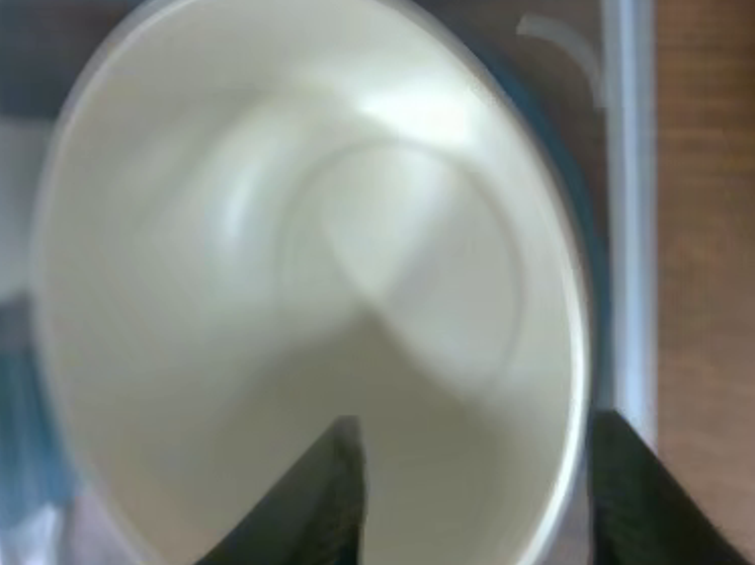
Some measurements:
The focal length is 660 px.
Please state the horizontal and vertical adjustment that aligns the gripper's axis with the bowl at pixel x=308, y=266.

5.2 centimeters to the left / 4.0 centimeters down

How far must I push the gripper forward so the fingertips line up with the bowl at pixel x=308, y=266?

12.5 centimeters

